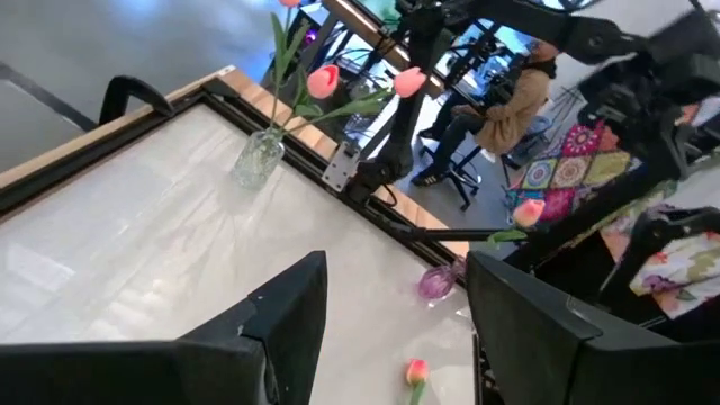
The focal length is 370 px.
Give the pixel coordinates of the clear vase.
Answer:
(258,158)

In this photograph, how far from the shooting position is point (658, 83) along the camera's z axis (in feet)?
1.50

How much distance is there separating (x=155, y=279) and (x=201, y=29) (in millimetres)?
2472

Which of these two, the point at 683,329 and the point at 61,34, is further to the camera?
the point at 683,329

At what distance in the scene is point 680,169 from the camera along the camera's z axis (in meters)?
0.43

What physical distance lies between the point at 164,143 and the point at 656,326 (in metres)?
2.57

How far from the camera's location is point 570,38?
1.703 ft

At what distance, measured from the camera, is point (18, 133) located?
131.2cm

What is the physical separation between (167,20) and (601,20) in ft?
8.26

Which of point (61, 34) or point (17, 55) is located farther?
point (61, 34)

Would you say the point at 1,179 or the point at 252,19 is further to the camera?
the point at 252,19

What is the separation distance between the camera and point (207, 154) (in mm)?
635

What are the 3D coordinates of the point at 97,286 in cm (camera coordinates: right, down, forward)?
(-30.4, 9.2, 41.2)

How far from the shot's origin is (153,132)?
594mm

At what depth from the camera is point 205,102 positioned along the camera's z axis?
28.02 inches

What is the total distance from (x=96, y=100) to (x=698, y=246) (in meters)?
3.17

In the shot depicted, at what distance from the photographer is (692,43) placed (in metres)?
0.45

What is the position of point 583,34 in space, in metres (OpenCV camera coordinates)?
(0.310, -0.242, 0.509)
